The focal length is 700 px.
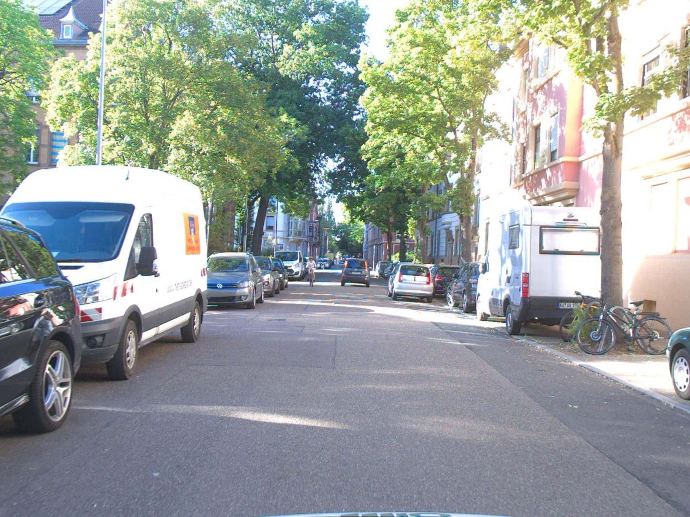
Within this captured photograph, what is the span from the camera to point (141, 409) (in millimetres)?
6837

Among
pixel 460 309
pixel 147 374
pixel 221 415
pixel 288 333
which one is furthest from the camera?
pixel 460 309

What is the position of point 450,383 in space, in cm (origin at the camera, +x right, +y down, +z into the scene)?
(133, 150, 878)

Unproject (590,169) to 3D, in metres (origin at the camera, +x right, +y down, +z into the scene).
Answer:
(8.05, -2.78, 22.63)

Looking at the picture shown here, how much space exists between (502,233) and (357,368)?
8.78 m

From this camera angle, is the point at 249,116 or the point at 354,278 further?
the point at 354,278

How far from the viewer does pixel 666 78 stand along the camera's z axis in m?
12.9

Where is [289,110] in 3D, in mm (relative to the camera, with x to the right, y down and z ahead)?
(-4226, -10766, 53341)

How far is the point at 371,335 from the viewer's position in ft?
45.0

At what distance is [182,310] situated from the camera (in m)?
10.8

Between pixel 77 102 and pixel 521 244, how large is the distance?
684 inches

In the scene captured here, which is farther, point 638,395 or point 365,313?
point 365,313

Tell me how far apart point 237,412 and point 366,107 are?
25.0 m

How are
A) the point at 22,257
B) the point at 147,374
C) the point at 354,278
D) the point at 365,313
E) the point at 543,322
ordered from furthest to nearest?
the point at 354,278, the point at 365,313, the point at 543,322, the point at 147,374, the point at 22,257

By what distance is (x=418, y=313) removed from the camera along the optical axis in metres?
20.8

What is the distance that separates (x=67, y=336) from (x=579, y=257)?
11.7 meters

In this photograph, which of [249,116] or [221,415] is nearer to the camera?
[221,415]

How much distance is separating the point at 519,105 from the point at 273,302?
53.8 feet

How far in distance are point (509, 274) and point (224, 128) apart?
13.0 m

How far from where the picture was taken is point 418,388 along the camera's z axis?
327 inches

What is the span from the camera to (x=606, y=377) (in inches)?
406

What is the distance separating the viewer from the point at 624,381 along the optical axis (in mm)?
9968

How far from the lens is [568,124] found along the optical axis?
23.6 m
